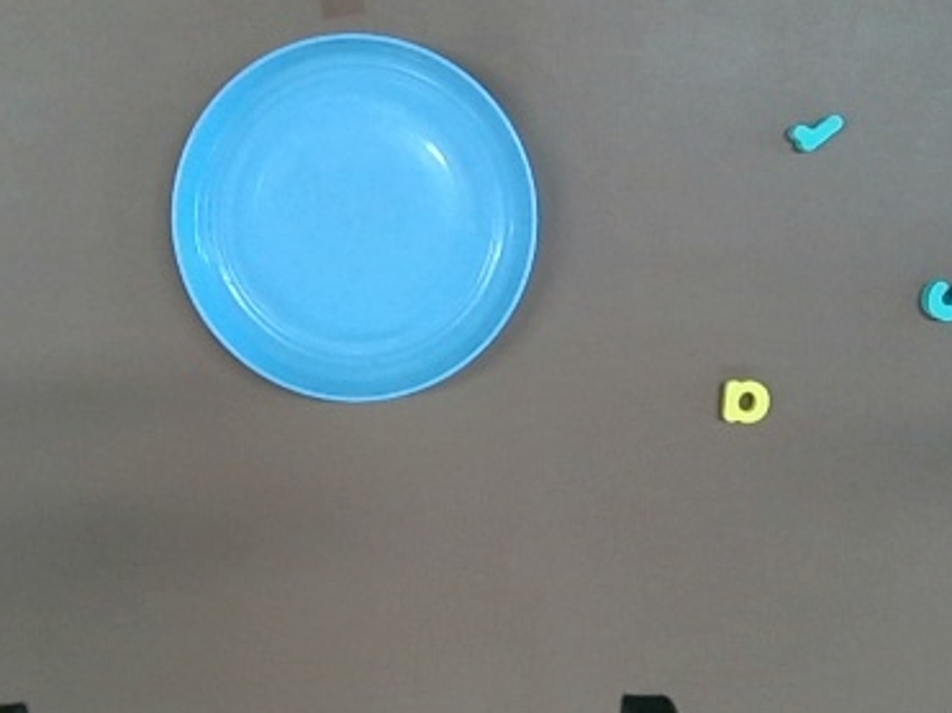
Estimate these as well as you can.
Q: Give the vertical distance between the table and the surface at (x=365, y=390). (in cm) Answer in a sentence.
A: Relative to the table, the height of the surface at (x=365, y=390) is 1.9 centimetres.
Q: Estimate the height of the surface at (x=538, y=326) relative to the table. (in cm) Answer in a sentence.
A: Relative to the table, the height of the surface at (x=538, y=326) is 0.0 centimetres.
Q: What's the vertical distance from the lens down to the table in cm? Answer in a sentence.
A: The lens's height over the table is 56.3 centimetres.
